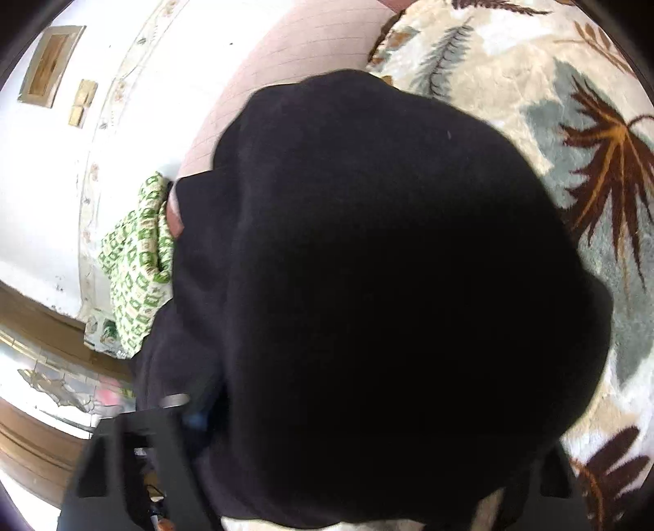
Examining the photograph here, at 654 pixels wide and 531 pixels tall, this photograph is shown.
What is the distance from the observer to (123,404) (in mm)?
794

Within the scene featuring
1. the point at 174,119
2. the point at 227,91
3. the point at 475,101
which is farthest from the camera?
the point at 174,119

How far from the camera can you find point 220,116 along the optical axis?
1.252ft

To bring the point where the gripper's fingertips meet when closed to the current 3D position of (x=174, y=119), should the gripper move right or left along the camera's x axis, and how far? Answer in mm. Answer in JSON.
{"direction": "left", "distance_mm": 436}

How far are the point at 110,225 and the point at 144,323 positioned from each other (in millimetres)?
472

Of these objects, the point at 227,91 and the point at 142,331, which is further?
the point at 142,331

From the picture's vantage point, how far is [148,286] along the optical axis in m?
0.461

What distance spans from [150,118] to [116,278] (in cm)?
49.1

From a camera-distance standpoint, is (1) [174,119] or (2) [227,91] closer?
(2) [227,91]

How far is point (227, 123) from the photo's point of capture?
0.378 meters

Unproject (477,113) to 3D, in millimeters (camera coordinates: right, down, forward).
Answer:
(102, -112, 116)

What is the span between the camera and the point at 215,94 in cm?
51.1

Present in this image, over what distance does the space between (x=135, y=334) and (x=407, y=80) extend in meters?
0.839

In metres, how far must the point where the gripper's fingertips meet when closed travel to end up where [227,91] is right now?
0.517

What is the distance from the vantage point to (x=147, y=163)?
1.922 ft

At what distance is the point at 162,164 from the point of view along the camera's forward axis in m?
0.606

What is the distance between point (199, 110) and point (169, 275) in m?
0.478

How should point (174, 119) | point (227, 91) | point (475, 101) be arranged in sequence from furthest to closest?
point (174, 119) → point (227, 91) → point (475, 101)

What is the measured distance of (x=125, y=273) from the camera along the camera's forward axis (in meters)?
0.468

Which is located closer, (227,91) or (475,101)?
(475,101)

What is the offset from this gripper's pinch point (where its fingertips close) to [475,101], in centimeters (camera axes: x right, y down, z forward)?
(10.5, -16.3, -1.2)

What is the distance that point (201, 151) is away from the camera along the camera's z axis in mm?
419

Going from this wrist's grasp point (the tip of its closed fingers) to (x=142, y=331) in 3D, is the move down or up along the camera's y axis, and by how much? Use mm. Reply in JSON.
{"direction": "down", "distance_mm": 104}

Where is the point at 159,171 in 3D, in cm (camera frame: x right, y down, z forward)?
(-51.9, -35.0, 62.0)

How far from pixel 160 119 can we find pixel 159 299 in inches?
20.80

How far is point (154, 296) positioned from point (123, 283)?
110 millimetres

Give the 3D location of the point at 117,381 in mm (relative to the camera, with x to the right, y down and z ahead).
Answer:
(-984, 477, 830)
